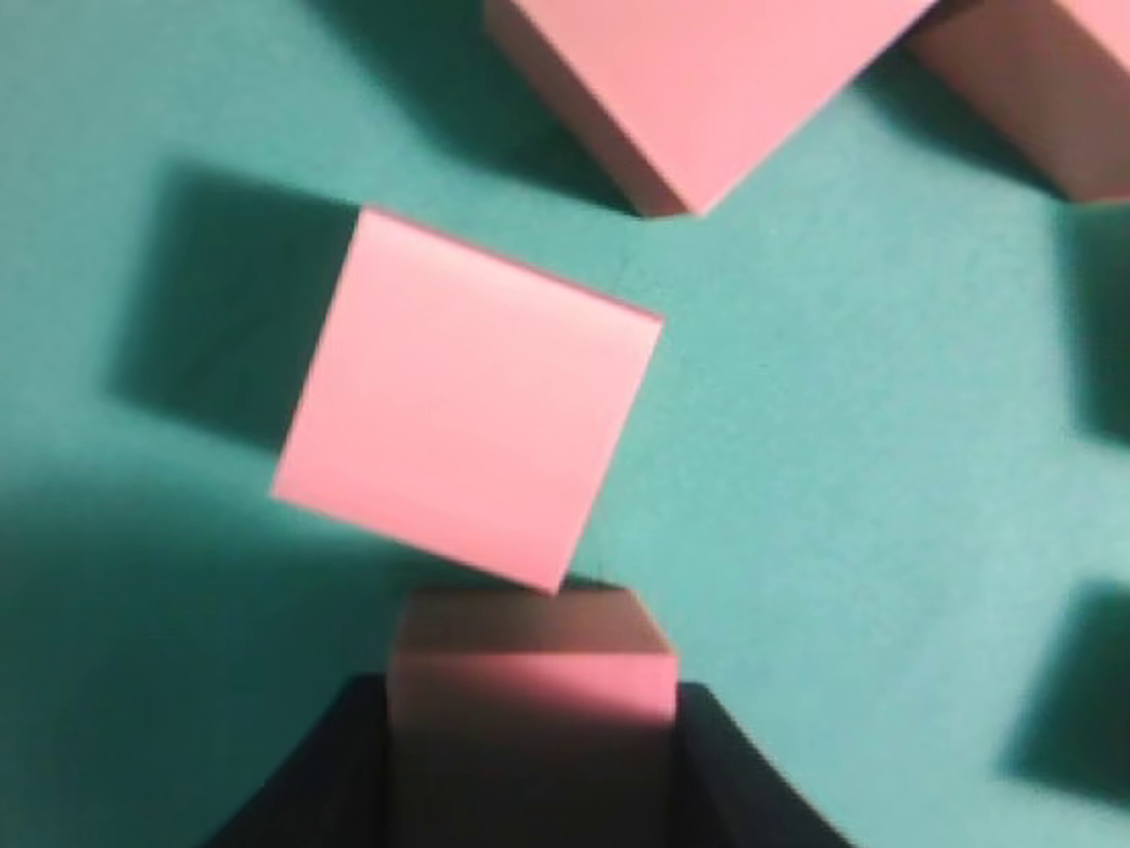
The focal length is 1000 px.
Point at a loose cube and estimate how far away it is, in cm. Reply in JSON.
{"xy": [467, 396], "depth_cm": 9.7}
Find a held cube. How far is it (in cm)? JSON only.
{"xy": [527, 758], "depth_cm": 10.3}
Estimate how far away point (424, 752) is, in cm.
10.3
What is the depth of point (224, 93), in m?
0.119
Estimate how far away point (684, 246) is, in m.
0.125
